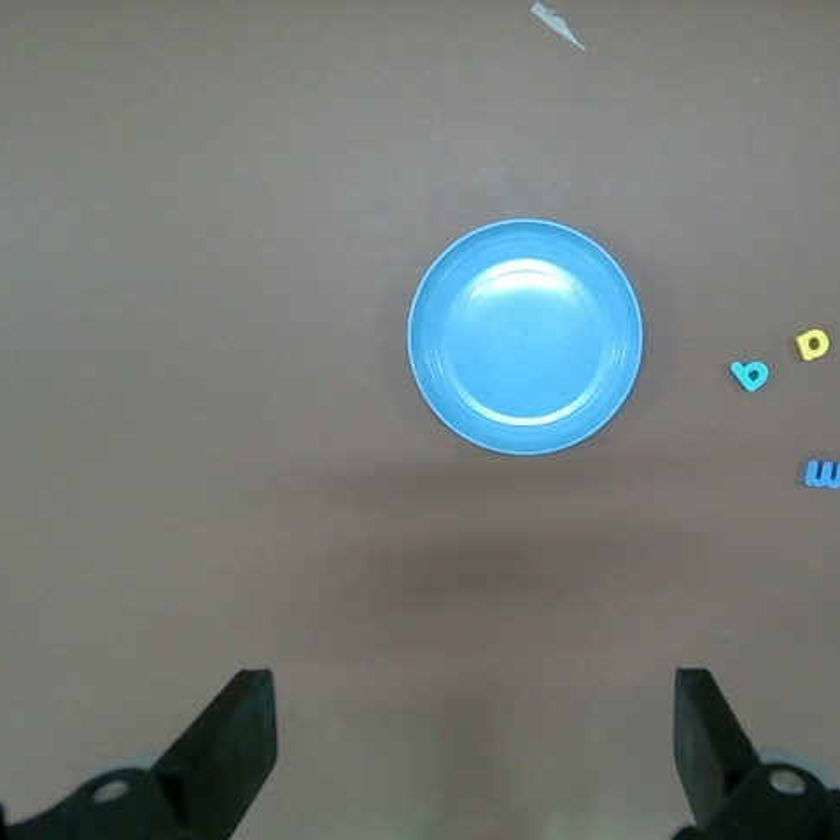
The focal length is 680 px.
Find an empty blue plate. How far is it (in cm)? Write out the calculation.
Location: (525, 338)
Opposite edges: (406, 337), (644, 337)
Apparent size = 644 - 406 = 238 px
True size ≈ 20.0 cm
Depth = focal length · true size / apparent size = 680 · 20.0 / 238 = 57.1 cm
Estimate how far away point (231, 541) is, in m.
0.62
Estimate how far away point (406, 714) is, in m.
0.65
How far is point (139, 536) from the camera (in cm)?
62.1
